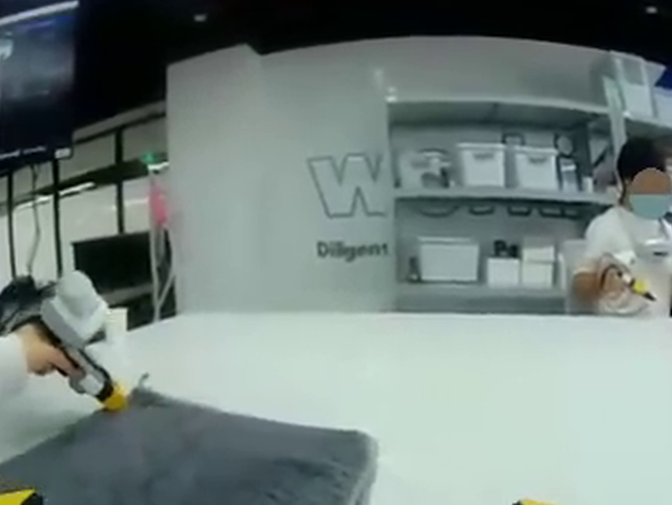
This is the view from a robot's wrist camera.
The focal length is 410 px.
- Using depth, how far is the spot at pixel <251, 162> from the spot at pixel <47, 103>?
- 8.6 feet
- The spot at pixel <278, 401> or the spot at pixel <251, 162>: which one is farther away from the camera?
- the spot at pixel <251, 162>
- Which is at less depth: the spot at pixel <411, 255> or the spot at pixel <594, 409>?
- the spot at pixel <594, 409>
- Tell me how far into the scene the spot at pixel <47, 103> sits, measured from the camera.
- 2.0 feet
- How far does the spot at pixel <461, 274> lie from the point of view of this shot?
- 8.6 feet
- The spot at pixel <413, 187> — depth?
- 8.4 feet
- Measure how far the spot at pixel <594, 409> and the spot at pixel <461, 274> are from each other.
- 7.2 feet
